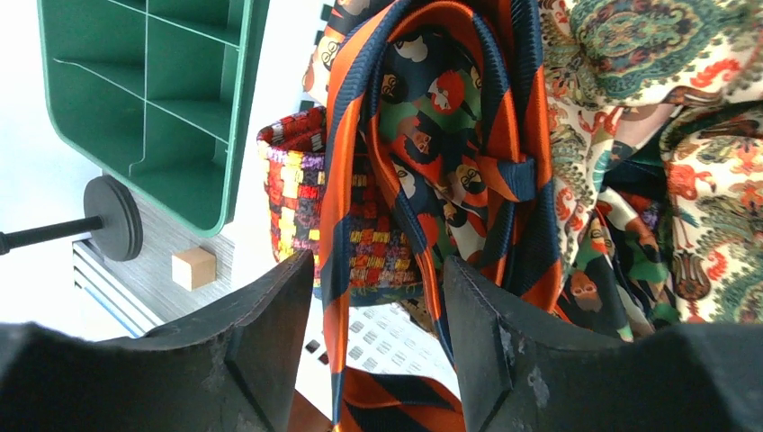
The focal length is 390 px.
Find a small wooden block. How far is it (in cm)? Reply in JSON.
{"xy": [194, 263], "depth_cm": 37.9}
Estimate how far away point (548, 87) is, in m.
0.129
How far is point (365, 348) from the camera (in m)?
0.221
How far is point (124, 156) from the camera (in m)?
0.324
